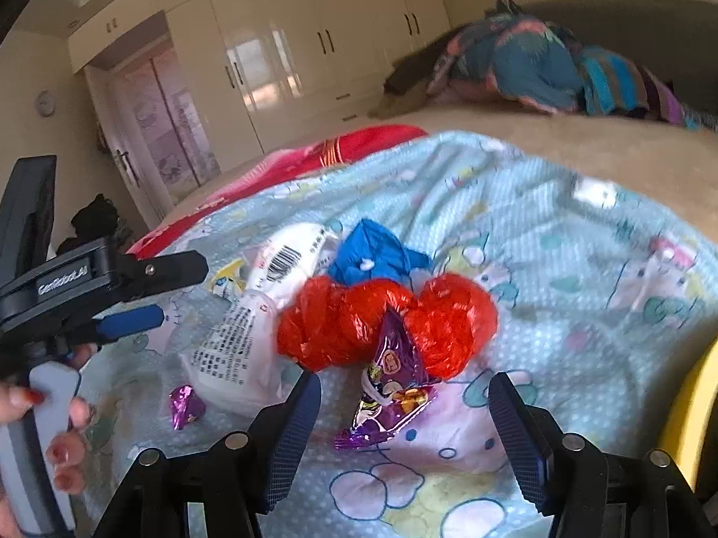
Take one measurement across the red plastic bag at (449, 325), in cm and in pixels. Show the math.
Physical span ≈ 4.7 cm
Edges: (418, 298), (479, 351)
Apparent span = sqrt((479 - 418)^2 + (351 - 298)^2) = 81 px
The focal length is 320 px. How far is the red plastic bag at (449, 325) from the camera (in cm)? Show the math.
Distance from the camera = focal length * physical span / apparent span = 320 * 4.7 / 81 = 18.6 cm
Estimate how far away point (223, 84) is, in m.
1.813
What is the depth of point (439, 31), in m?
2.179
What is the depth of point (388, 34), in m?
2.076
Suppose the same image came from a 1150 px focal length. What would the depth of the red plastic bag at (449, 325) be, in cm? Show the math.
Distance from the camera = focal length * physical span / apparent span = 1150 * 4.7 / 81 = 66.7 cm
